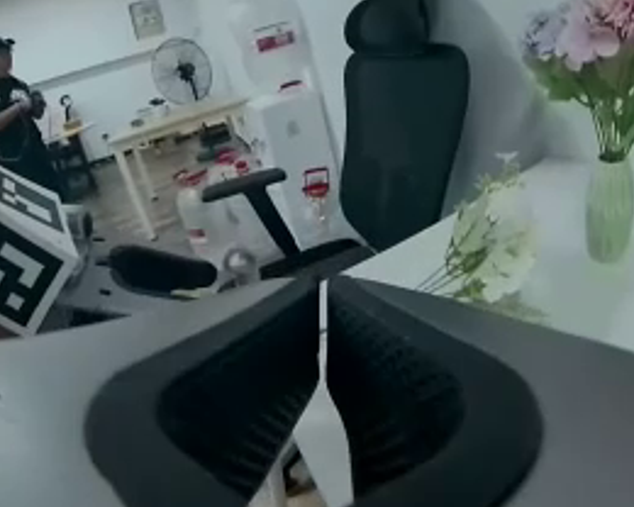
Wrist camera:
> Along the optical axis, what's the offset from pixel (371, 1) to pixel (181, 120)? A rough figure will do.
~1582 millimeters
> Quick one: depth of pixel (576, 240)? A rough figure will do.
~440 millimeters
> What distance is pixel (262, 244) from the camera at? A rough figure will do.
~2211 millimeters
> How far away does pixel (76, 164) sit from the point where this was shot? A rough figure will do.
~4048 millimeters
